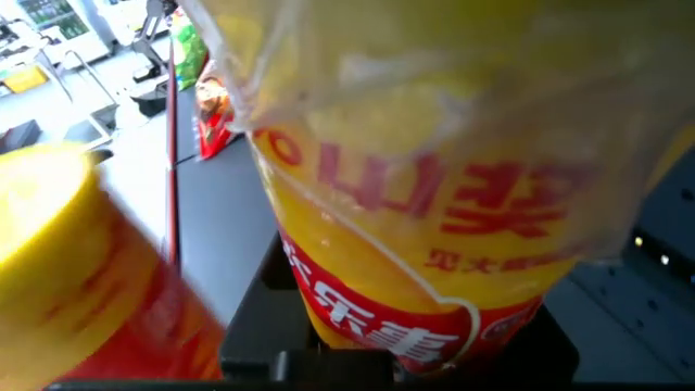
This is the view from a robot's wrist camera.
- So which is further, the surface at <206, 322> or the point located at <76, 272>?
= surface at <206, 322>
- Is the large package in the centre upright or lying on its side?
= The large package in the centre appears to be upright.
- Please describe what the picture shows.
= The picture shows a close view of a large yellow and red package with Chinese lettering beside a blurred yellow and red container, with a grey surface and other colourful packets behind them.
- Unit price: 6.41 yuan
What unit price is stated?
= The stated unit price is 6.41 yuan.
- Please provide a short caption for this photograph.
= Yellow and red packages near a gripper
